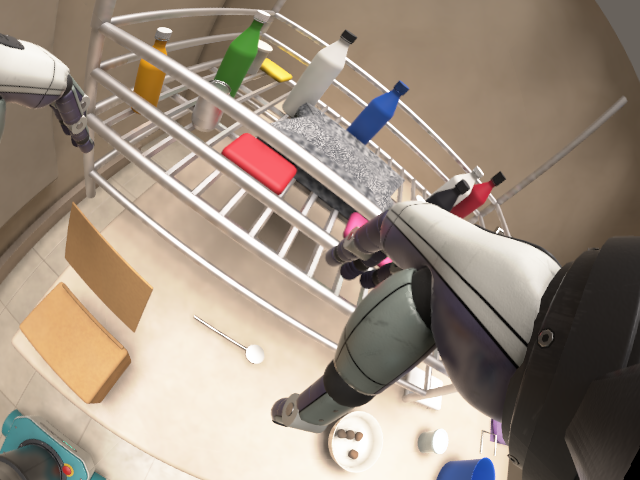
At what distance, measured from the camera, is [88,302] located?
0.397m

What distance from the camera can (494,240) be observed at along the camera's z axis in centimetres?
6.7

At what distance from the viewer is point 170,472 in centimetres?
73.1

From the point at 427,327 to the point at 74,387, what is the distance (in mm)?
442

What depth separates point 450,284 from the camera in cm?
6.6

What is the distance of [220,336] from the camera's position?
53.0 centimetres

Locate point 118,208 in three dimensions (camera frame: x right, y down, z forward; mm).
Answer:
(-1050, -164, 1189)

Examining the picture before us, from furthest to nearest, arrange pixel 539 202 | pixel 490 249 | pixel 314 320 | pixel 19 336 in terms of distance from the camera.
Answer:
pixel 539 202, pixel 314 320, pixel 19 336, pixel 490 249

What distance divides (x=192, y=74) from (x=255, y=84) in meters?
1.307

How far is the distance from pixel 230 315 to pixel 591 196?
1.970 meters

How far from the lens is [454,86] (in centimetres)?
108.7

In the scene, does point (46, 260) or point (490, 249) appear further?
point (46, 260)

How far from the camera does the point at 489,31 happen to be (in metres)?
0.847

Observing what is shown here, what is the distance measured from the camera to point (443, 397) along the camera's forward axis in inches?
31.02

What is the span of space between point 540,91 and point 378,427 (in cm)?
154.4

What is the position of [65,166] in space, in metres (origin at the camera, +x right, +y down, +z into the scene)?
(-1.145, -0.331, 0.857)

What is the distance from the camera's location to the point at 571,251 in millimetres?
1386

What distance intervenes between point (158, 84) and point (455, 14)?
4.096 feet

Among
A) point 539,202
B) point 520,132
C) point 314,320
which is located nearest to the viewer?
point 314,320

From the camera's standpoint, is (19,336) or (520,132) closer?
(19,336)

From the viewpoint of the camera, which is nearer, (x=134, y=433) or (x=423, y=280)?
(x=423, y=280)

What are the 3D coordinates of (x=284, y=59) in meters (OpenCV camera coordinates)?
(-0.183, -0.933, 1.230)
